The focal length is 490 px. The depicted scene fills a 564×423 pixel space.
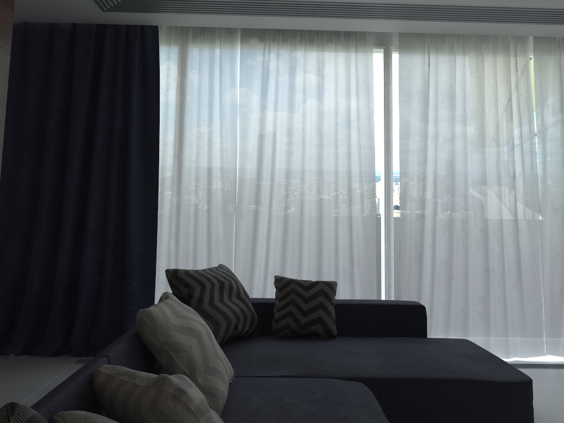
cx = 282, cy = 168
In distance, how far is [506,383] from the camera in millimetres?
2297

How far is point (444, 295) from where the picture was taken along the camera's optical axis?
3750 millimetres

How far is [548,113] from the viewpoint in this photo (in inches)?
156

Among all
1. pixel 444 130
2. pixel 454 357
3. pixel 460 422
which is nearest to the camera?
pixel 460 422

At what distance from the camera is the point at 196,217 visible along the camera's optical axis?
3805 mm

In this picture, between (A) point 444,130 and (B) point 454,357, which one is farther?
(A) point 444,130

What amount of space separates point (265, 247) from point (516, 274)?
6.41 feet

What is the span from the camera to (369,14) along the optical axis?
3571 mm

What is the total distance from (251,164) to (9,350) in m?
2.24

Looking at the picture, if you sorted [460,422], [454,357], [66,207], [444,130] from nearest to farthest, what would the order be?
[460,422]
[454,357]
[66,207]
[444,130]

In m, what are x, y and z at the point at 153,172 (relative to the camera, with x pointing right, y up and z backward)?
(-1.00, -0.04, -3.79)

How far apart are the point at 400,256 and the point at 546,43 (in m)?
2.13

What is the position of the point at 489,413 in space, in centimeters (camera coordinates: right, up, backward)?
(97, -115, -228)

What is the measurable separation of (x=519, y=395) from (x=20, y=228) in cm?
345

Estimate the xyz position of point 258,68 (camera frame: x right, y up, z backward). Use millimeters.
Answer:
(-192, 817, -3995)

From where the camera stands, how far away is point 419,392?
7.49 feet

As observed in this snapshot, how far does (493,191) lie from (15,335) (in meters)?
3.81

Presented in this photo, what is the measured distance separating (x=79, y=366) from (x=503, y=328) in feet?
10.2

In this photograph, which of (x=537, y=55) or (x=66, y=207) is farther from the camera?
(x=537, y=55)

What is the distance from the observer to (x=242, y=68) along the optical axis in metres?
3.97

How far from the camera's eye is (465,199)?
3.83 metres

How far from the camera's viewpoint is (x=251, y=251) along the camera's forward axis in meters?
3.77
